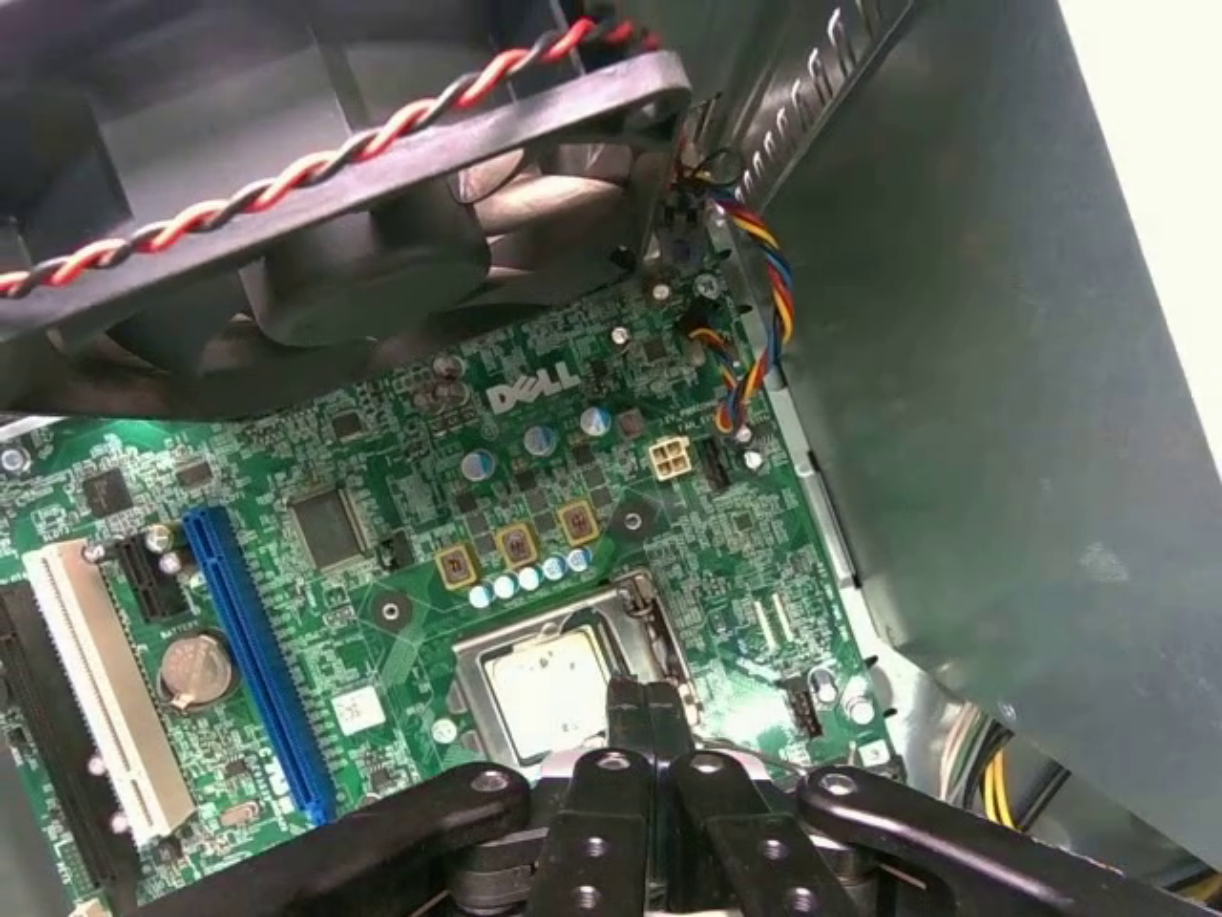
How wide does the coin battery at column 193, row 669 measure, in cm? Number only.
2.2
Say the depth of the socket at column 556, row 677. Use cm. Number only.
21.7
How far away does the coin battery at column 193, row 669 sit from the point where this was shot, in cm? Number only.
21.4
